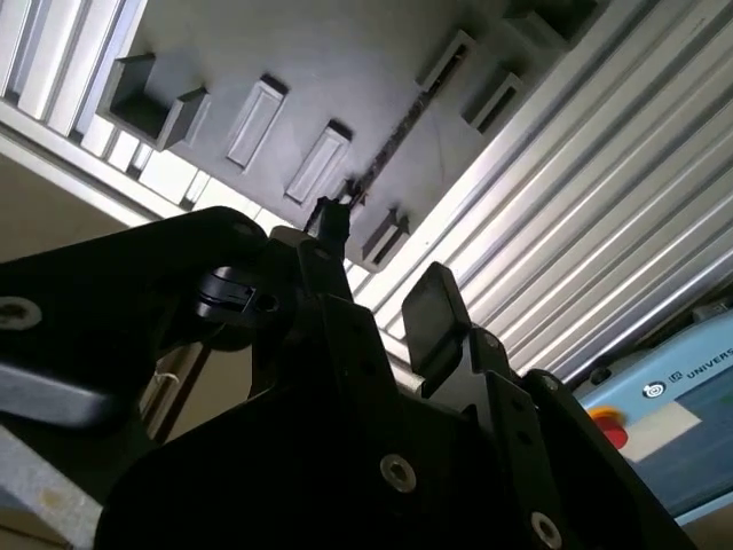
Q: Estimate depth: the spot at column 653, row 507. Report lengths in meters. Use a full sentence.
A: The spot at column 653, row 507 sits 0.082 meters from the camera.
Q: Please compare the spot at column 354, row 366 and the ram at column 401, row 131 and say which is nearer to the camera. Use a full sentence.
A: Weighing the spot at column 354, row 366 against the ram at column 401, row 131 for camera distance, the nearer is the spot at column 354, row 366.
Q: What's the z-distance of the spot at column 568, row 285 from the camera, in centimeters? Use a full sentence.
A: From the lens, the spot at column 568, row 285 is about 34.4 centimeters away.
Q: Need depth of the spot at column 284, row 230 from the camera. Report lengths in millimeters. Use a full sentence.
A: Relative to the camera, the spot at column 284, row 230 sits at a depth of 126 millimeters.
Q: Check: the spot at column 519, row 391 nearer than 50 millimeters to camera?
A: no
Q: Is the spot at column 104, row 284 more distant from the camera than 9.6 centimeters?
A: no
